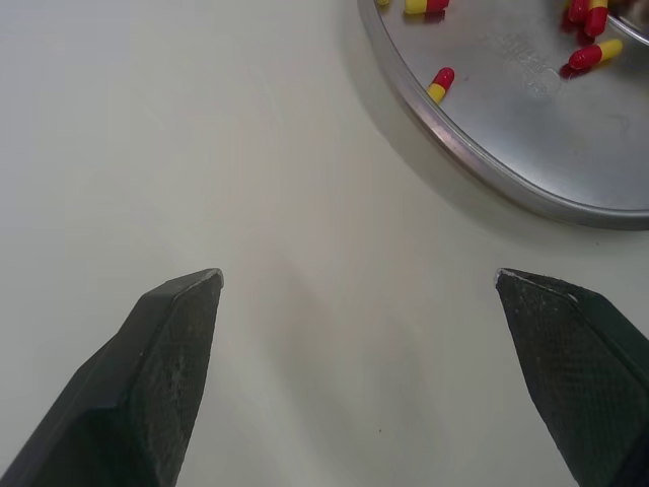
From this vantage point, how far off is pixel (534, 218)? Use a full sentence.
From where the picture was taken, pixel (534, 218) is about 15.5 cm away.

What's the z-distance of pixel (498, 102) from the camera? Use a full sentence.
From the lens, pixel (498, 102) is about 17.3 cm away.

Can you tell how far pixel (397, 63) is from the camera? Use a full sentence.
Pixel (397, 63) lies at roughly 15.6 cm from the camera.

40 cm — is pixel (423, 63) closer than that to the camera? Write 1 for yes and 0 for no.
1

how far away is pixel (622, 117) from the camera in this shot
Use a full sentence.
Pixel (622, 117) sits 16.7 cm from the camera.

